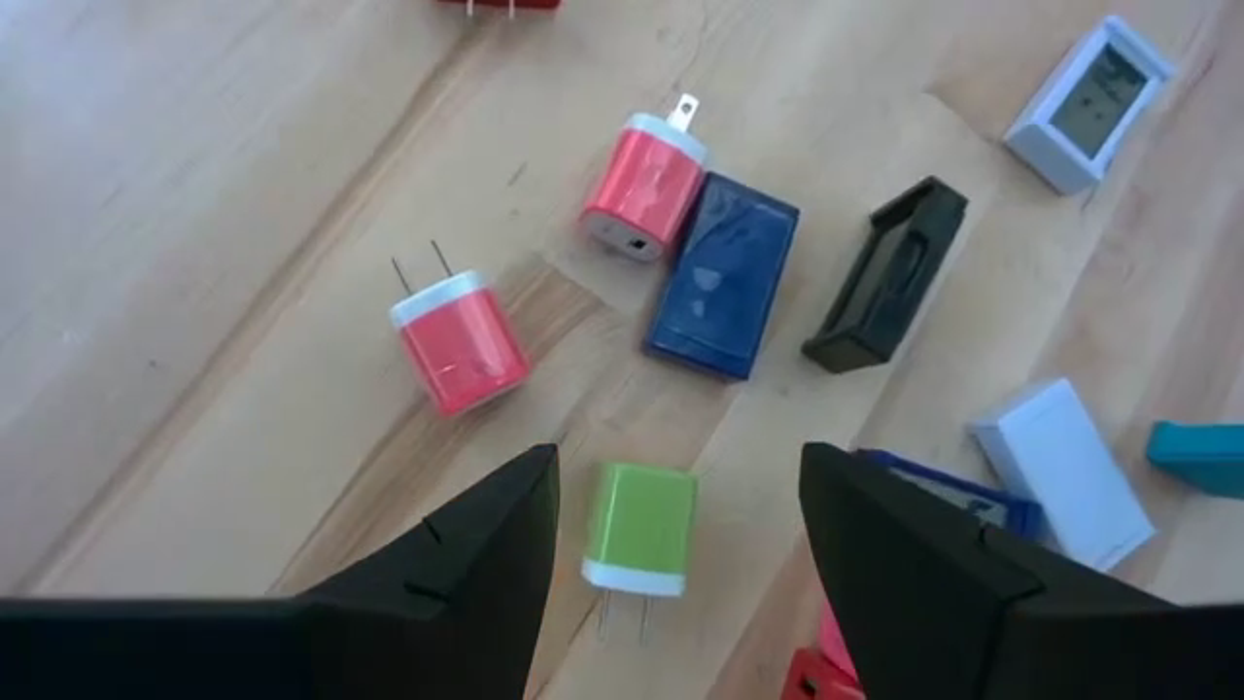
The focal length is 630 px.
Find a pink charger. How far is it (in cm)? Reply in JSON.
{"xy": [451, 321], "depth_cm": 17.1}
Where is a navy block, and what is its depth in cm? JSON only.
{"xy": [706, 331], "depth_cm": 19.3}
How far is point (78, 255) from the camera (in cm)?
18.3
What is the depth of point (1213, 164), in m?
0.256
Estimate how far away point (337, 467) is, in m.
0.188
